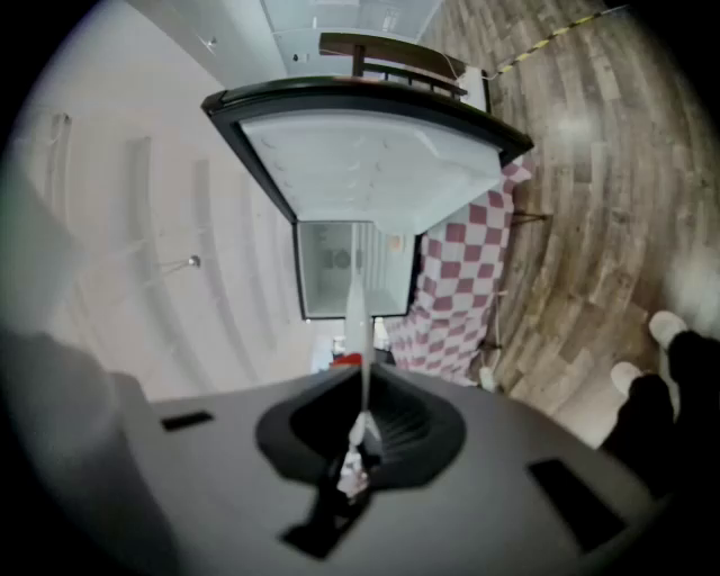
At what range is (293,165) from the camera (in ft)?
0.814

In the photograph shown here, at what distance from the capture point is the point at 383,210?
45.6cm

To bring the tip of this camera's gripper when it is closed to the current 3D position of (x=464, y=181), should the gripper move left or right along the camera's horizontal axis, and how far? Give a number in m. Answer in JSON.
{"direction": "right", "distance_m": 0.201}

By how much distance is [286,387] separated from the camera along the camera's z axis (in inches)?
2.72

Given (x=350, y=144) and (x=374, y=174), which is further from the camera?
(x=374, y=174)

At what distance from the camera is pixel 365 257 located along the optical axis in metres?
0.813

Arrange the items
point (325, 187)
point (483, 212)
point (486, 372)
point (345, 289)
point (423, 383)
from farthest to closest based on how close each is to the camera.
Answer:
point (486, 372), point (345, 289), point (483, 212), point (325, 187), point (423, 383)

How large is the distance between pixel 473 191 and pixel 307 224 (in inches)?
21.96

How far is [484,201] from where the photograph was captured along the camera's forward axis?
471 millimetres

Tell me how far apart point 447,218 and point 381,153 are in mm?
340

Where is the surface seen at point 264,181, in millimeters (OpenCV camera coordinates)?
(-188, -195, 267)

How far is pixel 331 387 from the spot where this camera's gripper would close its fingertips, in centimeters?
3.3

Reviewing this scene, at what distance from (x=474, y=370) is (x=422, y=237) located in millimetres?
1242

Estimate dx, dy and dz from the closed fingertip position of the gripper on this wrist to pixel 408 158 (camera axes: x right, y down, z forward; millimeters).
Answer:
(81, -258, 127)

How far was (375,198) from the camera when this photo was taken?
385 mm

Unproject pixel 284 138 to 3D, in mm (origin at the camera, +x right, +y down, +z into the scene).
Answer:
(-112, -204, 182)

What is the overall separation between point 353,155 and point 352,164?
0.97 inches

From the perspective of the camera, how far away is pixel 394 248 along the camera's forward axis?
0.725 metres

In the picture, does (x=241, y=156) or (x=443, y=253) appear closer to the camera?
(x=241, y=156)

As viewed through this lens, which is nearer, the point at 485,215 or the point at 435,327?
the point at 485,215

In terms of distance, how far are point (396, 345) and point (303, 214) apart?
0.847m

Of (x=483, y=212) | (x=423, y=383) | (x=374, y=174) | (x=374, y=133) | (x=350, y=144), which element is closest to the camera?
(x=423, y=383)

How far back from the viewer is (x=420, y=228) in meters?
0.476

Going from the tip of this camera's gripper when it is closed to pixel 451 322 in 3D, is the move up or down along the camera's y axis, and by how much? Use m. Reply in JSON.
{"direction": "down", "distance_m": 0.104}

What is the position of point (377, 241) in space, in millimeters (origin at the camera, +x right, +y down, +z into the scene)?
(66, -204, 792)

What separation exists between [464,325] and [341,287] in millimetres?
604

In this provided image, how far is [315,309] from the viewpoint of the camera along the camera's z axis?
68.5cm
